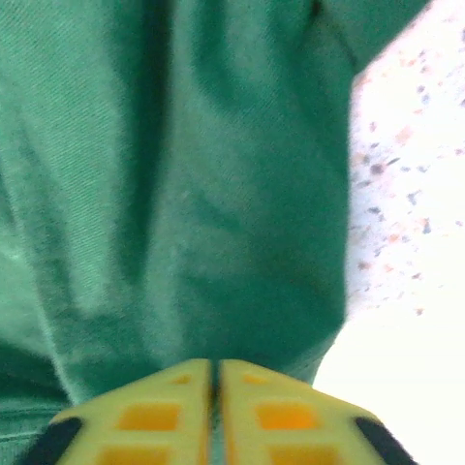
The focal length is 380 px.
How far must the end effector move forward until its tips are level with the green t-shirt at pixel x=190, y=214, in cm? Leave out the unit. 2.6
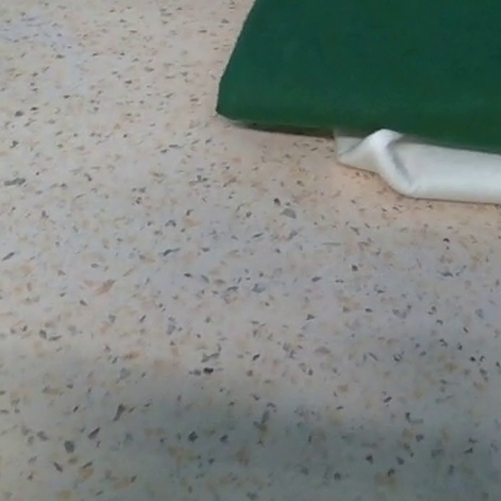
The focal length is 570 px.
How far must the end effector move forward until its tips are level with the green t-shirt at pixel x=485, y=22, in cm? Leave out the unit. 18.5
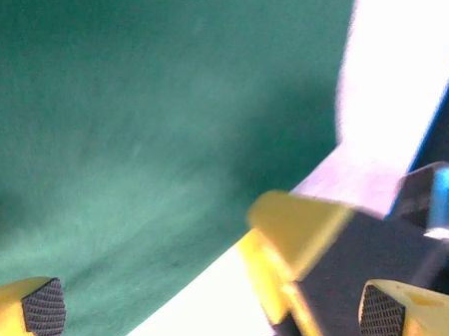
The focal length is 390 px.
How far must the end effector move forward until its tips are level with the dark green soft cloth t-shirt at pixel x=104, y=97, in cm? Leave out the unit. 4.7
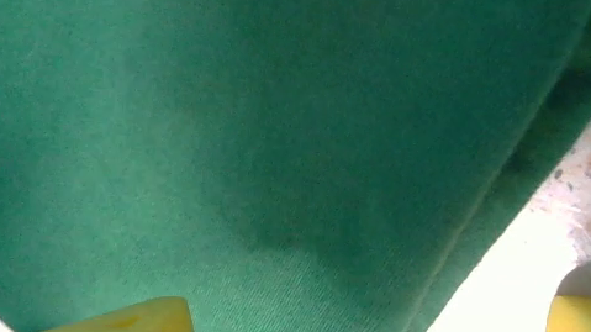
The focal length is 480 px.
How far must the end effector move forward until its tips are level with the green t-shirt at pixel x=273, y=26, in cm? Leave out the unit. 2.1
